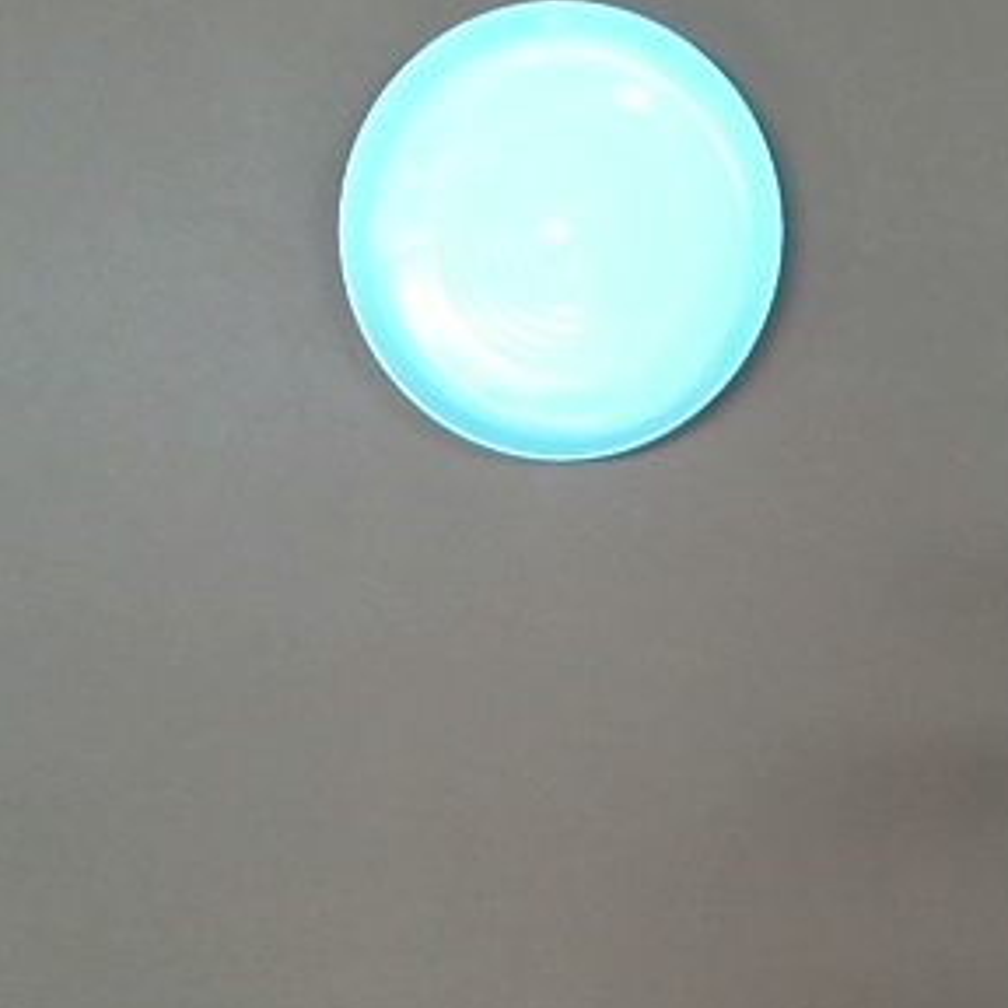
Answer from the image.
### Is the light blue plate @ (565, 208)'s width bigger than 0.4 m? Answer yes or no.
No

